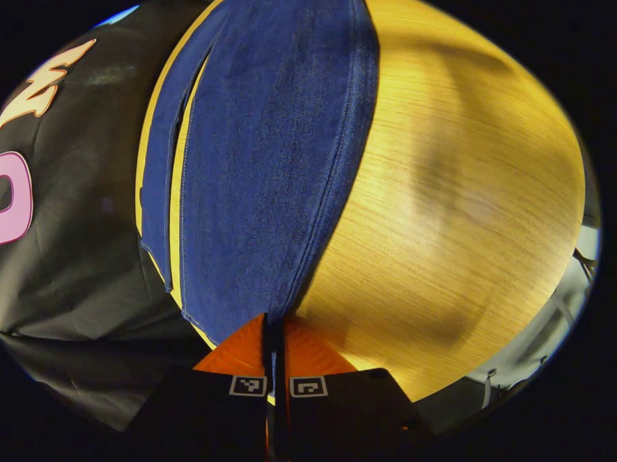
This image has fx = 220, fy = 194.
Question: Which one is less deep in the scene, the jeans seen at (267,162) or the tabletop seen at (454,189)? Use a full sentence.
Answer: Of the jeans seen at (267,162) and the tabletop seen at (454,189), the one in front from the camera's view is the tabletop.

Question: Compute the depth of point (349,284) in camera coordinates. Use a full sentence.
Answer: The range from the camera to point (349,284) is 10.3 centimetres.

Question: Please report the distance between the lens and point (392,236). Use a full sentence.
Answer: The range from the camera to point (392,236) is 8.7 centimetres.

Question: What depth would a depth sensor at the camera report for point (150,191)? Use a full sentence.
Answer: Point (150,191) has a depth from the camera of 33.7 centimetres.

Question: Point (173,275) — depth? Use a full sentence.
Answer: The estimated depth of point (173,275) from the camera is 30.6 centimetres.

